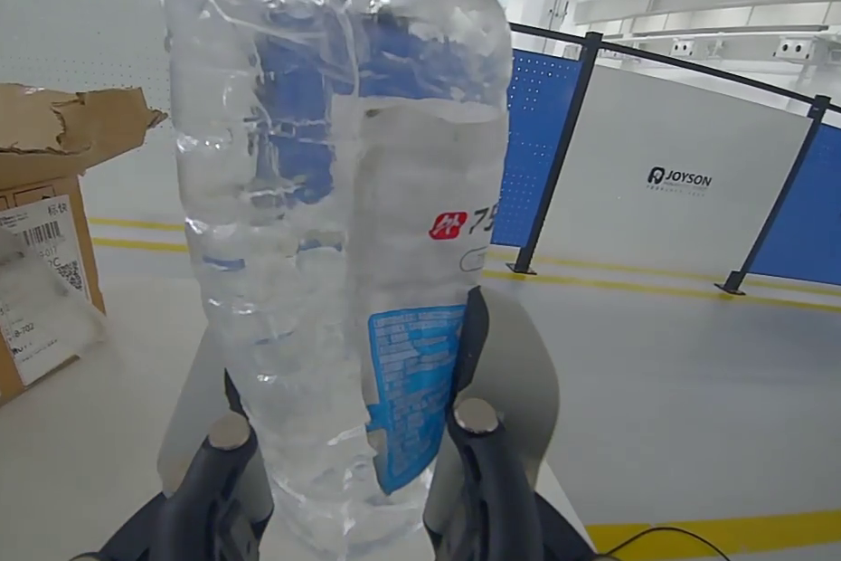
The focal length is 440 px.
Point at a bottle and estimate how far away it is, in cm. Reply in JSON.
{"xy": [335, 123], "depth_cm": 7.1}
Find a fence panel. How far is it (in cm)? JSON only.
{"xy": [670, 123], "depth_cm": 208.1}
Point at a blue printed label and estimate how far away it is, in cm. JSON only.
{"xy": [412, 367], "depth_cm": 9.4}
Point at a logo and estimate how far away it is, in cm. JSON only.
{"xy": [677, 178], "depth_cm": 222.0}
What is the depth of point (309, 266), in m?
0.08
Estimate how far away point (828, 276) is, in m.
2.61
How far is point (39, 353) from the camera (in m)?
0.33
